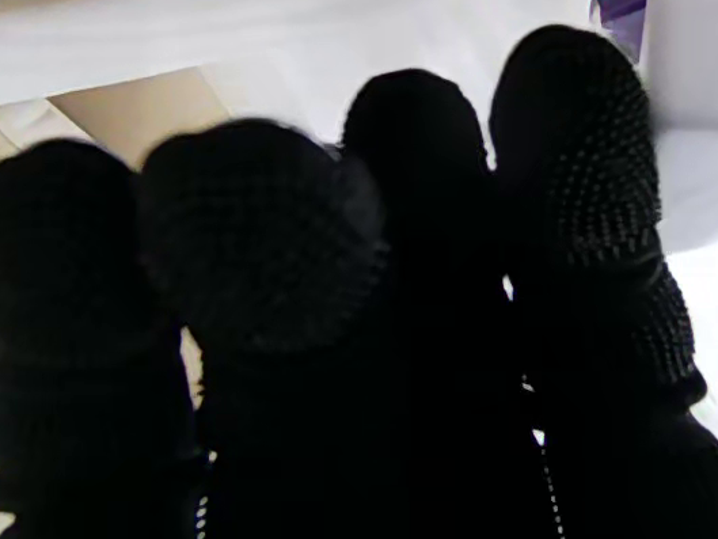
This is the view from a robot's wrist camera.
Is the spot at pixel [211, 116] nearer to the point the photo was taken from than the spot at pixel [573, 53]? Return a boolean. false
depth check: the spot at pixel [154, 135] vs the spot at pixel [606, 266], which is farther It would be the spot at pixel [154, 135].
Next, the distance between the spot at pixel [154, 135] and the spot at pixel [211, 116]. ~4.0cm
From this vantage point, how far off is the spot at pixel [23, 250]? I'd say 7.6cm.
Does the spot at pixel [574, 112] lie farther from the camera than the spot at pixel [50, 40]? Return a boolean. false
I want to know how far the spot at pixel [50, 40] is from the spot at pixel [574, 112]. It's about 39.7cm.
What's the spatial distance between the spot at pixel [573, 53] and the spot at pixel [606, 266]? About 2.7cm, straight-line.
